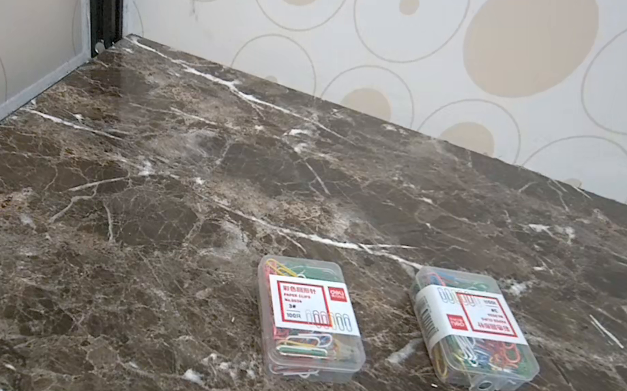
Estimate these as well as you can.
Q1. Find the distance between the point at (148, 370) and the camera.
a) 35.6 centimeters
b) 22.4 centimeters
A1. b)

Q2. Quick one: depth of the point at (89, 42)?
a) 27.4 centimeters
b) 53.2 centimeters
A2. b)

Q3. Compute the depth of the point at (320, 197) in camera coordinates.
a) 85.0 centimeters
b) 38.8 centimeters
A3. b)

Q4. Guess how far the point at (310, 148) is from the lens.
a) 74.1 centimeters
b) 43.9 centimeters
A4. b)

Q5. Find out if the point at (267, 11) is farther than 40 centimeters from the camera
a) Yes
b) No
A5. a)

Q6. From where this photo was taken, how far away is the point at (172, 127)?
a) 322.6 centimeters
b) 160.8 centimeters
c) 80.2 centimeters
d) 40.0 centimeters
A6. d)

